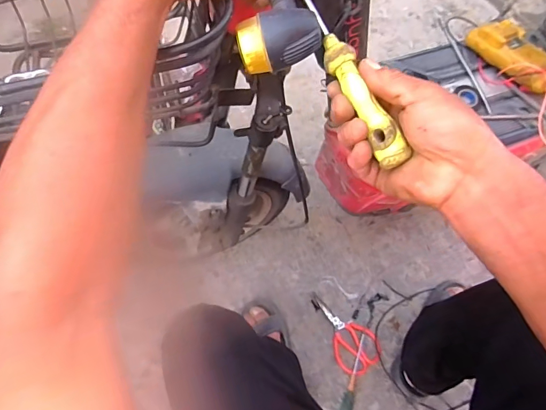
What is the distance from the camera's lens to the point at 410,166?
29.7cm

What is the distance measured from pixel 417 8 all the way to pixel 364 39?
1.092 m

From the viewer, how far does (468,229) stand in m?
0.288

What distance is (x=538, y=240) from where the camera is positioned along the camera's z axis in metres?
0.268

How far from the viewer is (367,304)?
0.963 m

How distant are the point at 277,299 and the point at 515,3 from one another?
1541mm

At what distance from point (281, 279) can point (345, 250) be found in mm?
182

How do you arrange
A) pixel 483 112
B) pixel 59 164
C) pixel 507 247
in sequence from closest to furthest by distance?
pixel 59 164
pixel 507 247
pixel 483 112

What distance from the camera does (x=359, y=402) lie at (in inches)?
34.44

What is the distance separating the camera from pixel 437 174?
0.281 metres

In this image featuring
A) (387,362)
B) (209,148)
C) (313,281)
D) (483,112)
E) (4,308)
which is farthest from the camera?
(313,281)

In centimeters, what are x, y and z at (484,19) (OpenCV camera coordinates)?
(76.2, -67.0, 143.9)

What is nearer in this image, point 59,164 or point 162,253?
point 59,164

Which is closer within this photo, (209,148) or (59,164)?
(59,164)

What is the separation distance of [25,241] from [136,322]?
0.752 m

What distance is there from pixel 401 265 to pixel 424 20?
3.004 feet

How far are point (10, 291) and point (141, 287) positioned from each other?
0.749 metres

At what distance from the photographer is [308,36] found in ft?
1.050

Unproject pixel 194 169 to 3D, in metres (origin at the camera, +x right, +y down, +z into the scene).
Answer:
(-0.126, -0.056, 0.644)

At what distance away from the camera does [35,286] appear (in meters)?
0.211

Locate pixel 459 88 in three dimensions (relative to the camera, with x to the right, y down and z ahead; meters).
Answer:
(0.363, -0.226, 0.777)

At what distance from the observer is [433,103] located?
0.889 ft

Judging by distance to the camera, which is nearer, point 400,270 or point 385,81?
point 385,81
